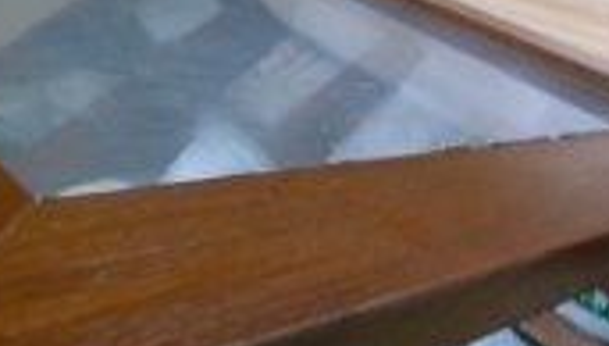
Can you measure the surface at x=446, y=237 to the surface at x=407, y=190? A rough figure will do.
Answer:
It comes to 1 centimetre.
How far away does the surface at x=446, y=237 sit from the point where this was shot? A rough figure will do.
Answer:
8 centimetres from the camera.
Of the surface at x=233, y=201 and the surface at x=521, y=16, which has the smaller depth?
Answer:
The surface at x=233, y=201, I think.
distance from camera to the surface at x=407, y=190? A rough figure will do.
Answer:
Estimated at 9 centimetres.
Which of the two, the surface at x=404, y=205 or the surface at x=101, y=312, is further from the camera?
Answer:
The surface at x=404, y=205 lies farther out.
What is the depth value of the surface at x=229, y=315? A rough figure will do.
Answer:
I'd say 7 centimetres.
